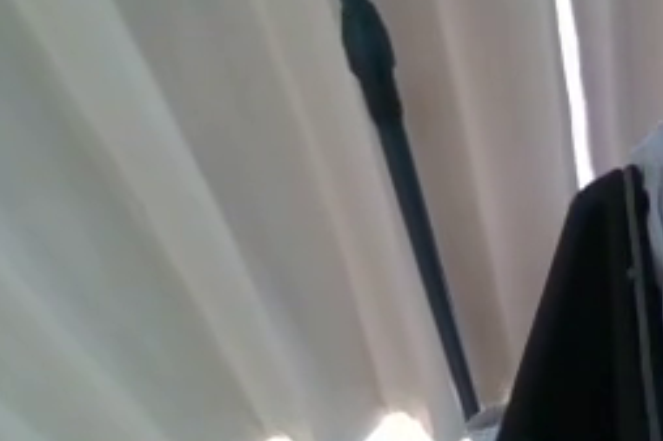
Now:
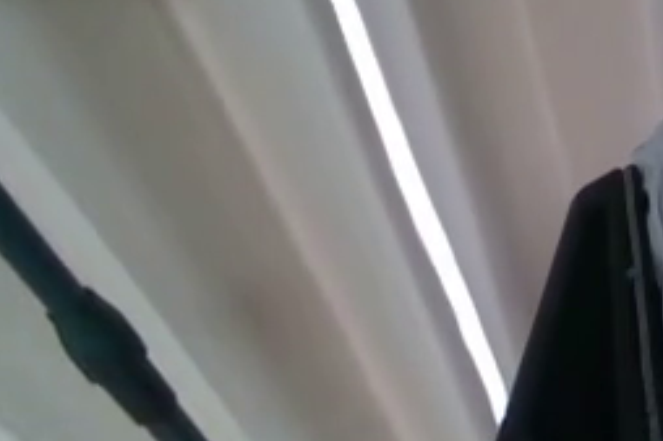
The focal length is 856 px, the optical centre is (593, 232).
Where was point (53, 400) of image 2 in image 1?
[241, 163]
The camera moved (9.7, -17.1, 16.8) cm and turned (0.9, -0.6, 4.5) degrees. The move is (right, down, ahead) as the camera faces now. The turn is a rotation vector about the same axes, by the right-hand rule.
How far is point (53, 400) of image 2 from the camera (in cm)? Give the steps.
Match in image 1: (241, 163)
Lens distortion: small
With the camera's turn undone = (241, 163) rotated by (-0.9, 0.6, -4.5) degrees = (248, 204)
Disparity in y = 204 - 400 = -196 px
Pixels from centre = 204 - 232 = -28 px
Depth = (focal length * move down - pixels from centre * move ahead) / disparity = (856 * (-17.1) - (-28) * 16.8) / (-196) = (-14637.6 - (-470.4)) / (-196) = -14167.2 / (-196) = 72.3 cm
